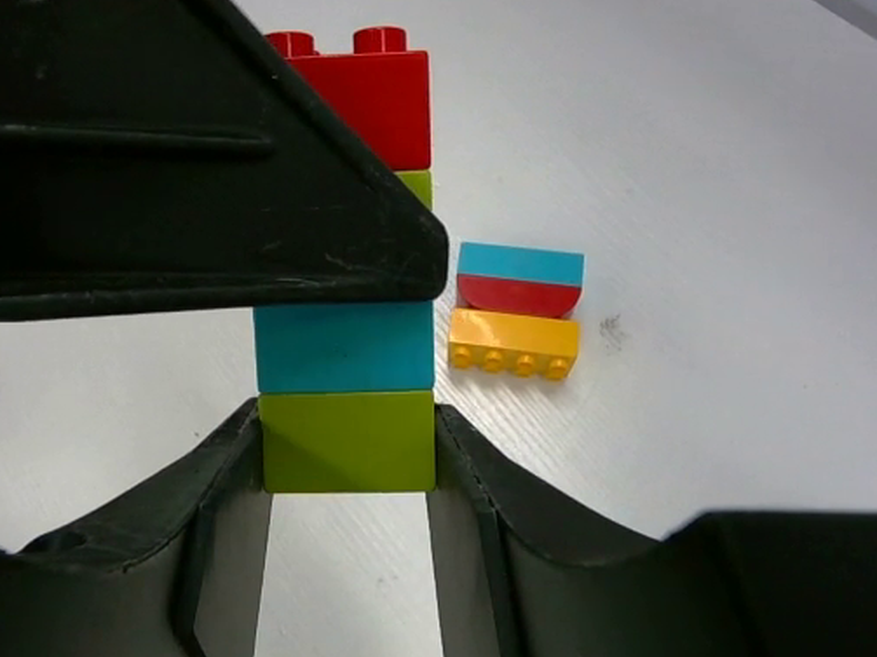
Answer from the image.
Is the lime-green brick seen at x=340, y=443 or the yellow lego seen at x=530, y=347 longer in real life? The yellow lego
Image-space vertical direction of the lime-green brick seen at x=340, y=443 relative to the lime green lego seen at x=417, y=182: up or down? Down
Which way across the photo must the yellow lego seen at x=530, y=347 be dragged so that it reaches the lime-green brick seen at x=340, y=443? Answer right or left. Left
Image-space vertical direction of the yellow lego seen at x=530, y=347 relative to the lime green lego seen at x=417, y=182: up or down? Down
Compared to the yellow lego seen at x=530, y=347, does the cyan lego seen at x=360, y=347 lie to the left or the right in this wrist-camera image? Left
